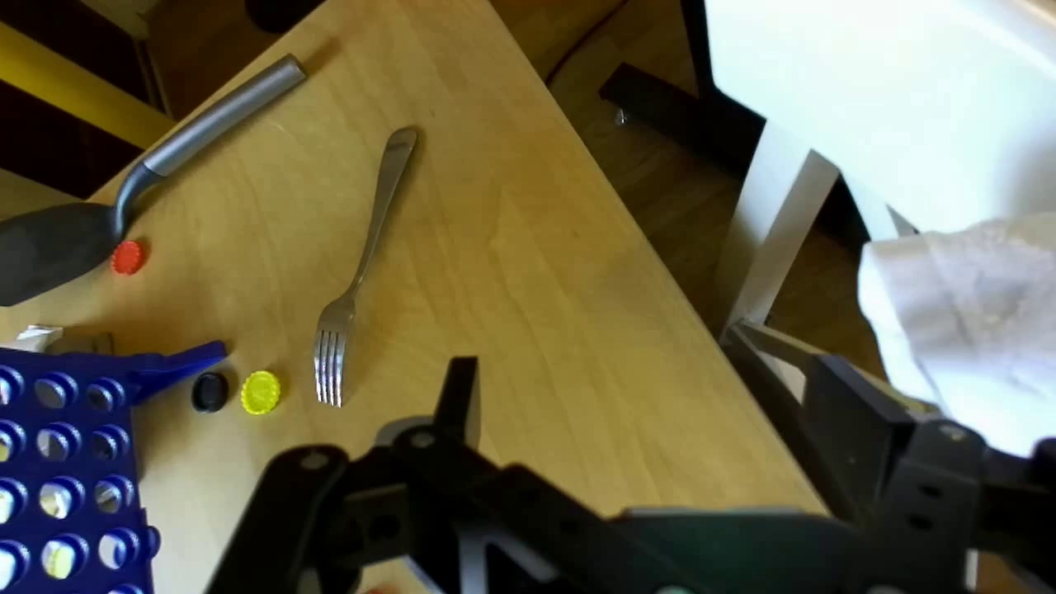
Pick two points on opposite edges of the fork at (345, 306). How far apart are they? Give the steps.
Real span ≈ 20.9 cm
Opposite edges: (319, 402), (395, 131)
Span in pixels = √((395 - 319)² + (402 - 131)²) = 281 px
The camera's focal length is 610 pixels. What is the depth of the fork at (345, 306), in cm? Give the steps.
Distance from the camera = focal length × real span / span in pixels = 610 × 20.9 / 281 = 45.4 cm
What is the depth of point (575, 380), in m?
0.371
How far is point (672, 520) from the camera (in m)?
0.096
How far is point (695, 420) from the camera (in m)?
0.341
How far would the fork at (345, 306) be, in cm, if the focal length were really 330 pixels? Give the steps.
Distance from the camera = focal length × real span / span in pixels = 330 × 20.9 / 281 = 24.5 cm
